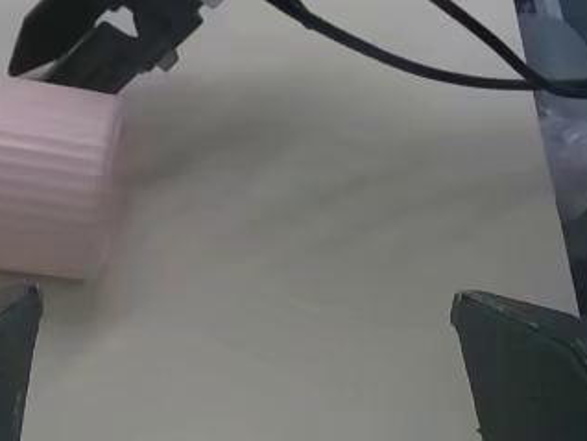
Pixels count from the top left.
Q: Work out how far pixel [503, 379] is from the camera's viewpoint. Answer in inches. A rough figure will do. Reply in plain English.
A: Measured from the camera, pixel [503, 379] is 4 inches away.
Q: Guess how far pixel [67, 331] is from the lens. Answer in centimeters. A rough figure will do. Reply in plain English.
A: Relative to the camera, pixel [67, 331] sits at a depth of 26 centimeters.
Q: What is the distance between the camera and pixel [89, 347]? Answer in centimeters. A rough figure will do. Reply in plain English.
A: Pixel [89, 347] appears at a camera distance of 26 centimeters.
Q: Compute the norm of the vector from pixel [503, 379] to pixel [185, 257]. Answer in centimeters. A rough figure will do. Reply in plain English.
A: The real-world distance between pixel [503, 379] and pixel [185, 257] is approximately 22 centimeters.
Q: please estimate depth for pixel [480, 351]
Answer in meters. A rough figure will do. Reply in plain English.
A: Seen from the camera, pixel [480, 351] lies at a depth of 0.10 meters.
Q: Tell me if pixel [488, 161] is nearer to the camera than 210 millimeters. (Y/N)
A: N
